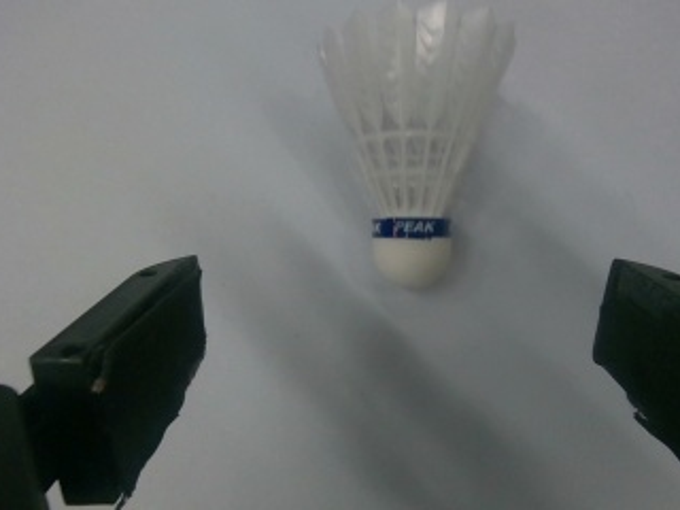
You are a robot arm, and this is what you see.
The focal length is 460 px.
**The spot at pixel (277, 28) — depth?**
About 18.9 centimetres.

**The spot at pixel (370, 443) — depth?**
About 15.0 centimetres.

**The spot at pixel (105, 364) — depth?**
About 6.2 centimetres.

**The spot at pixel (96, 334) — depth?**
About 6.4 centimetres.

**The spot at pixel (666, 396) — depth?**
About 7.3 centimetres.

